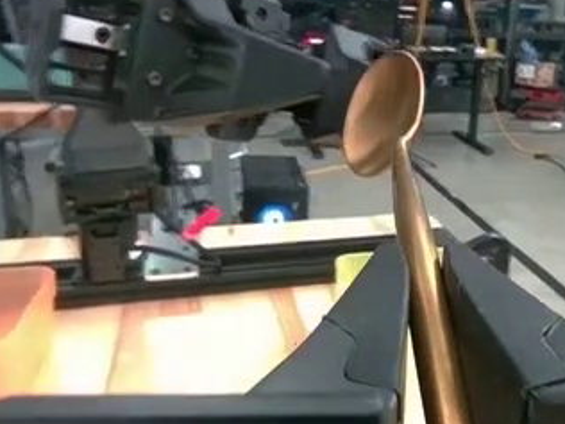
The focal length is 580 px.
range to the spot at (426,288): 95 mm
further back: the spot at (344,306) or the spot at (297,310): The spot at (297,310)
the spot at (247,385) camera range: 476 mm
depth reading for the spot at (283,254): 669 mm
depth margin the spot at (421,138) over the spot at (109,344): 4269 mm
